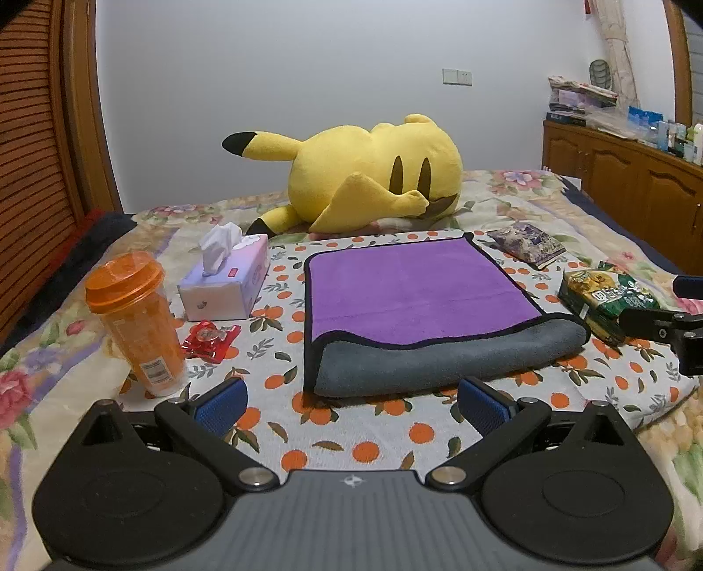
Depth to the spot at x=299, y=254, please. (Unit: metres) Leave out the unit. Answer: 0.561
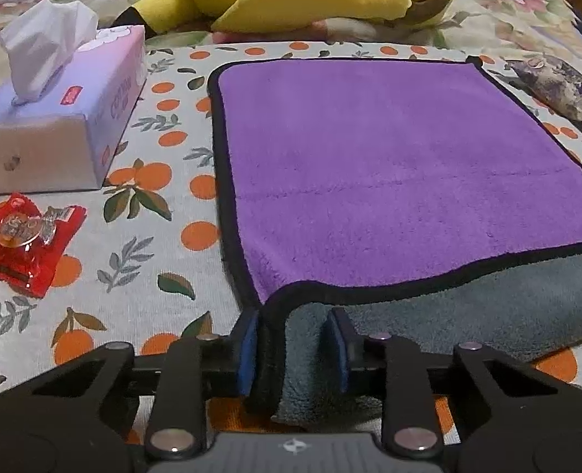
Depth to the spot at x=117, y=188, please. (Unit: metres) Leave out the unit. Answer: 0.239
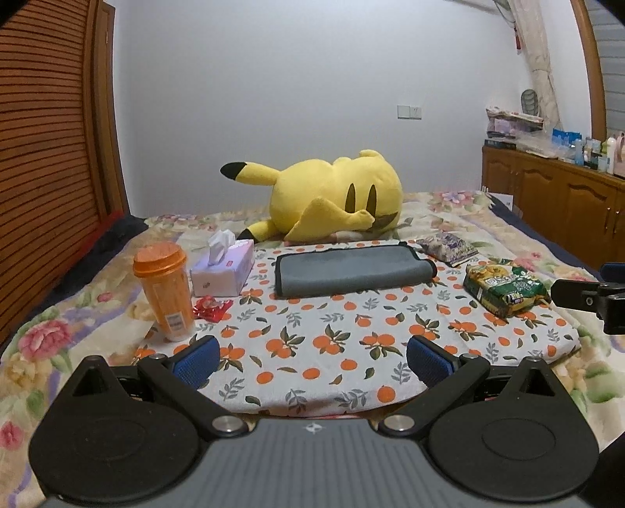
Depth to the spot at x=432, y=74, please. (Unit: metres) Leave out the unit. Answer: 1.524
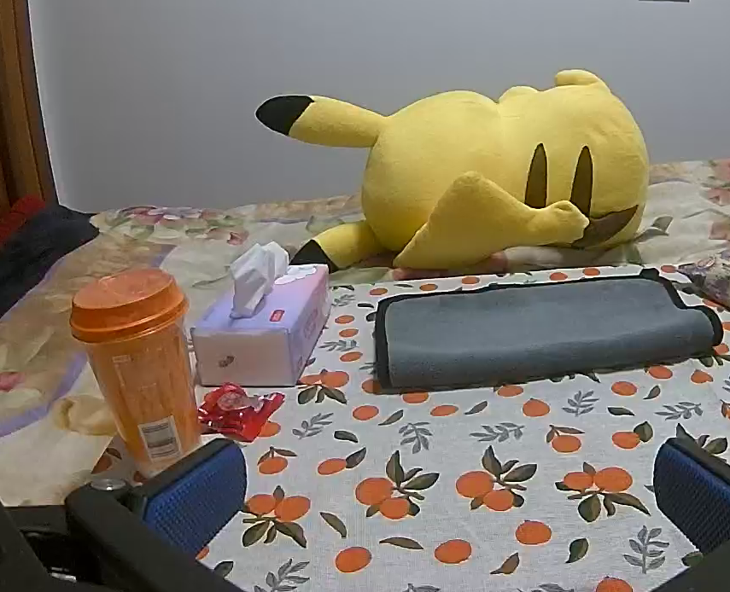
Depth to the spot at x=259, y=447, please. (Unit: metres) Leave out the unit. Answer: 0.461
